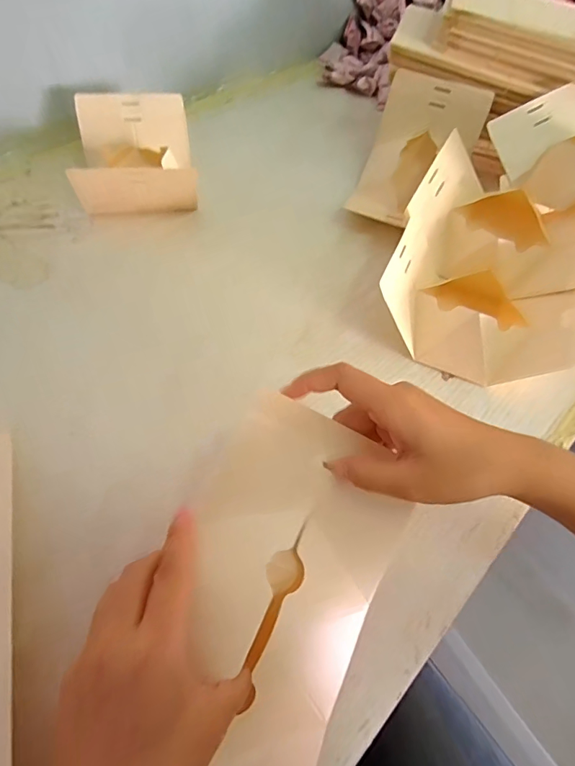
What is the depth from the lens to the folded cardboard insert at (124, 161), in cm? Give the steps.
Edge pixels: (66, 174), (197, 175)
Actual span parallel to the image plane: about 15.6 cm
Apparent span = sqrt((197 - 66)^2 + (175 - 174)^2) = 131 px
Focal length: about 440 px
Distance from the camera = focal length * actual span / apparent span = 440 * 15.6 / 131 = 52.4 cm
